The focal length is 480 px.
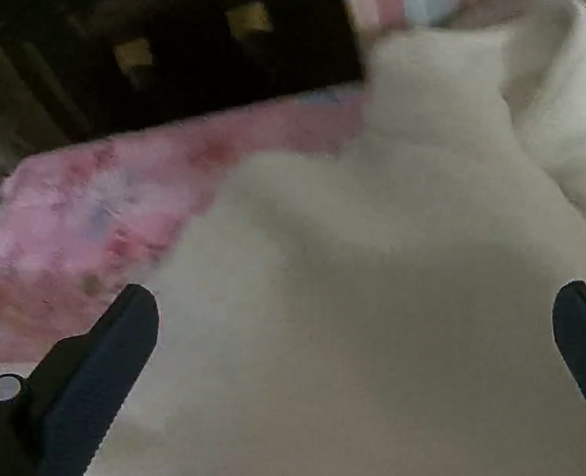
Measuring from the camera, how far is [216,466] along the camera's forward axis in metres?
0.16

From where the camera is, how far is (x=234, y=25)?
451 mm

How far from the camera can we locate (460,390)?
0.16 metres

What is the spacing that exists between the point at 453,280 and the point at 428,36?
15.7 cm

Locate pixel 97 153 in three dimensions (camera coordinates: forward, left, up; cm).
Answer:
(36.6, 16.0, 6.3)

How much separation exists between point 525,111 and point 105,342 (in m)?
0.22

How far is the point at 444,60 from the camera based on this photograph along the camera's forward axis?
0.784 ft

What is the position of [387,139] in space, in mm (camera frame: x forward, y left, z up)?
(228, -46, 47)

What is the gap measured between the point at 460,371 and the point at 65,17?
0.44 meters

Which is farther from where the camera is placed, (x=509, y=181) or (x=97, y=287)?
(x=97, y=287)

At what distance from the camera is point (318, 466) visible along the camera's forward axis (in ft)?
0.50

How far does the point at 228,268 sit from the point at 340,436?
9.2 centimetres

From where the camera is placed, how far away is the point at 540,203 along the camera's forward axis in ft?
0.61

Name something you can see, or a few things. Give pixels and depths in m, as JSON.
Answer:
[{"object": "pink floral cover", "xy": [102, 200], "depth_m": 0.334}, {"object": "cream zip-front fleece jacket", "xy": [429, 318], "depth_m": 0.173}]

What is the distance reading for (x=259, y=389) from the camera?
174 mm

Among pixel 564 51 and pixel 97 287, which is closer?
pixel 564 51

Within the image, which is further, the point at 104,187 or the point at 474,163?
the point at 104,187

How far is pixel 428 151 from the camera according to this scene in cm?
21.2
